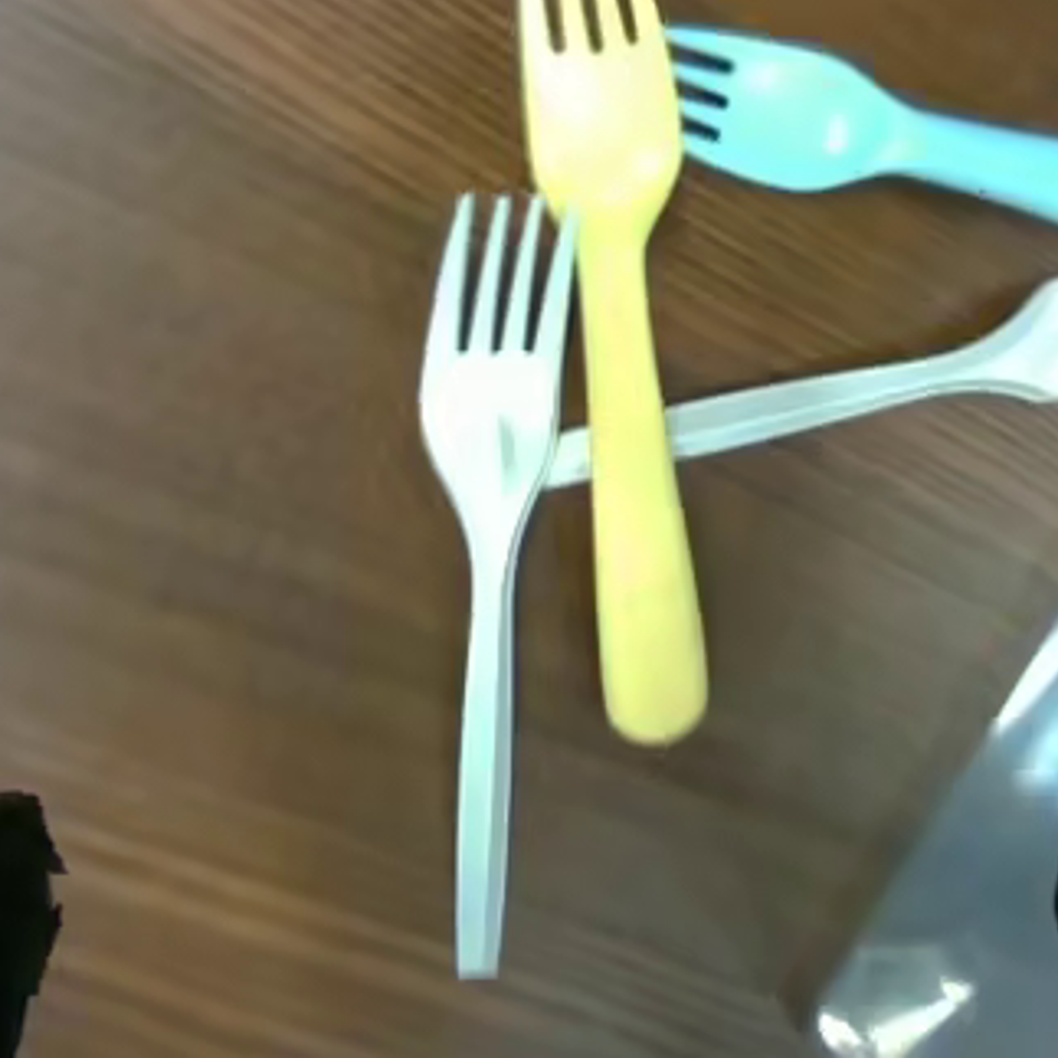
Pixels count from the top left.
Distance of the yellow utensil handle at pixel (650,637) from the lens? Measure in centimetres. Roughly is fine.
21

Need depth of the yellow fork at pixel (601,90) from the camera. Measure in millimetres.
176

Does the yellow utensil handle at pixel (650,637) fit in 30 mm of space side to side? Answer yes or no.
Yes

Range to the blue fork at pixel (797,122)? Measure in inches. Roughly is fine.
8

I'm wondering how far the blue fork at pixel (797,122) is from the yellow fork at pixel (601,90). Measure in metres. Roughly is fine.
0.04

